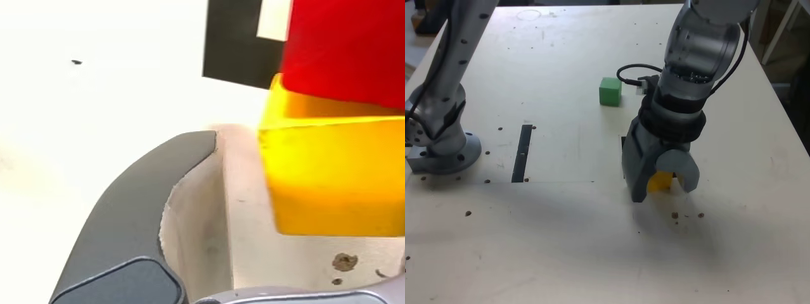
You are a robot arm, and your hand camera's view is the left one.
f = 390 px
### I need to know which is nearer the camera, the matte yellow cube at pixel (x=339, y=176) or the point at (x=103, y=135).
The matte yellow cube at pixel (x=339, y=176) is in front.

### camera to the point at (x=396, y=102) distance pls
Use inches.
I'd estimate 3.5 in.

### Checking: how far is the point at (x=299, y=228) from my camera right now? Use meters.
0.117 m, roughly.

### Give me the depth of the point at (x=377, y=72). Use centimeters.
The depth is 8.8 cm.

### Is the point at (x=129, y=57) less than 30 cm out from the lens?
Yes.

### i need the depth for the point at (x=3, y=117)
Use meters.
0.187 m from the camera.

